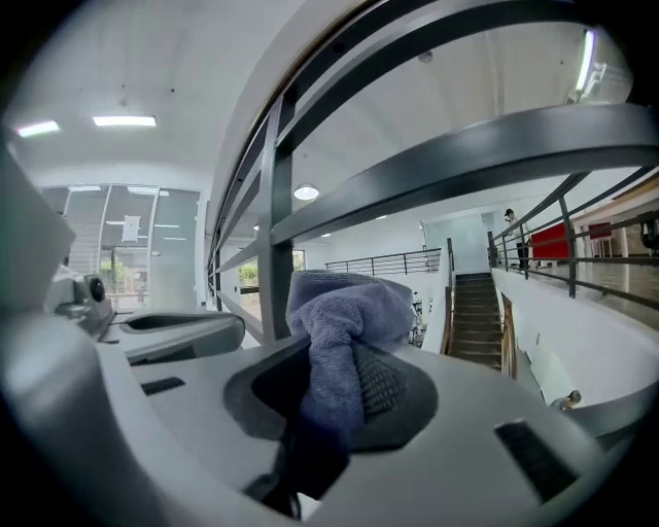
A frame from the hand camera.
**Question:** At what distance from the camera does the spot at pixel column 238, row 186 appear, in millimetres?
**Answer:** ~613 millimetres

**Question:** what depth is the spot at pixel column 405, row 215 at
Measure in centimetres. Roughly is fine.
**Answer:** ~611 centimetres

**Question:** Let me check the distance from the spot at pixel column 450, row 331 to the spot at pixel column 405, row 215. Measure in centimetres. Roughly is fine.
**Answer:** ~477 centimetres

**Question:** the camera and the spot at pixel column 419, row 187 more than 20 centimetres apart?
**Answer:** no

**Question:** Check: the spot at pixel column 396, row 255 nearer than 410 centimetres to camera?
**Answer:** no

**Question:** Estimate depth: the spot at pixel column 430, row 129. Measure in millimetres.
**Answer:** ~2735 millimetres

